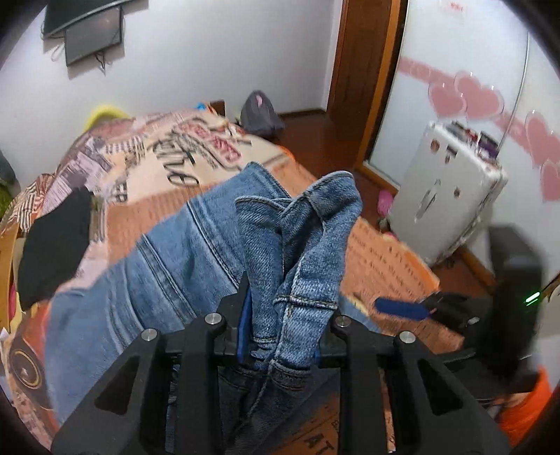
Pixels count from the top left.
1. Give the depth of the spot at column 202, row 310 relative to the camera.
11.9 cm.
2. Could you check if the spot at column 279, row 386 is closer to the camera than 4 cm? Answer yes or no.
No.
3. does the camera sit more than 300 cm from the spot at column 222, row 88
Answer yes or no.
No.
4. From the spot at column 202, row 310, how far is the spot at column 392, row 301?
16.3 cm.
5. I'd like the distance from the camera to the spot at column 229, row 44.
112.1 cm.
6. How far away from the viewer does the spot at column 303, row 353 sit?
7.1 cm.
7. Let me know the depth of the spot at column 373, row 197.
122.1 cm.
